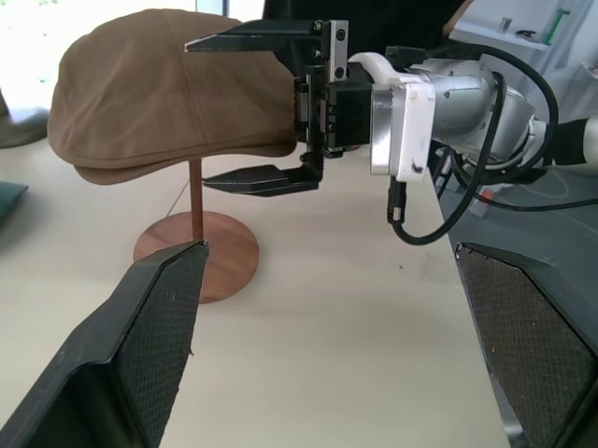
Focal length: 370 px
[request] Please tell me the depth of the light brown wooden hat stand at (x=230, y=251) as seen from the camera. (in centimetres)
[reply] 42.3 centimeters
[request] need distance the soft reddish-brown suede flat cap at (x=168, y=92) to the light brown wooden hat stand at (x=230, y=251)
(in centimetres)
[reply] 19.8 centimeters
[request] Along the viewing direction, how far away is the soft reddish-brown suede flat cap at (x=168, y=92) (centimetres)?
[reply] 27.4 centimeters
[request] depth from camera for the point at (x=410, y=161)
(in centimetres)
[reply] 22.6 centimeters
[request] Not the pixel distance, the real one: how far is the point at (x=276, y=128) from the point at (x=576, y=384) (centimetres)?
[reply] 25.5 centimeters
